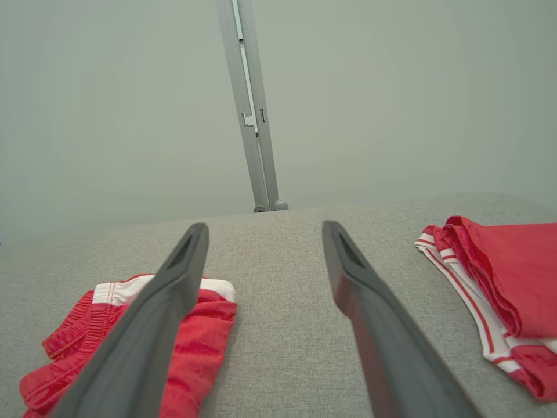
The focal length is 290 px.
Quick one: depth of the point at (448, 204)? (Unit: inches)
17.9 in
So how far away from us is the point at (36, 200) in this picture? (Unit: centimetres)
86.4 cm
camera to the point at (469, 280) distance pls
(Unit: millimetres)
283 mm
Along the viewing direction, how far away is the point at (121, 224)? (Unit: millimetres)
888 mm
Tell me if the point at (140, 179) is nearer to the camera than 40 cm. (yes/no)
no
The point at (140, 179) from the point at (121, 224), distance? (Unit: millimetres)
184 mm
